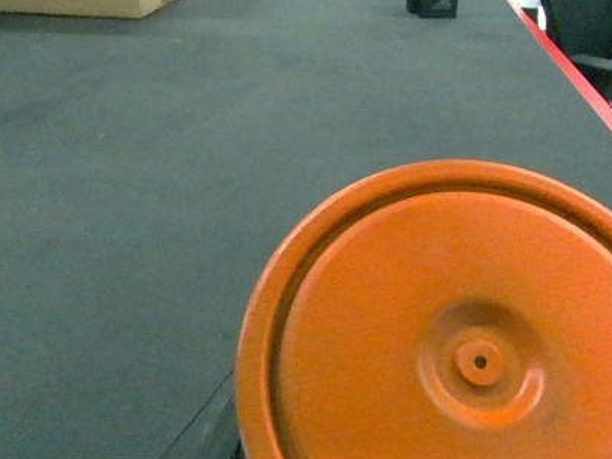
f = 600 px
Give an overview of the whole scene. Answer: A large, round orange object with a raised rim and a small hole in its central hub fills the lower right, partly cut off by the frame. Behind it is a broad dark grey-green surface with a red strip along its right edge. A tan object and a small black object are partly visible at the top.
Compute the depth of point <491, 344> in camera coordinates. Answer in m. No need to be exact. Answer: I'd estimate 0.06 m.
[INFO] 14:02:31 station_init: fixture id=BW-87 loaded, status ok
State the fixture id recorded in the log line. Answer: The fixture id recorded in the log is BW-87.
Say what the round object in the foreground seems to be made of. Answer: Glossy, probably plastic
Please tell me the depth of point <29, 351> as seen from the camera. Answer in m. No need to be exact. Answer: That's 0.42 m.
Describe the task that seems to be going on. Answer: The camera seems to be close to a round orange object, perhaps to pick it up or having just grasped it, though no clear action is visible.
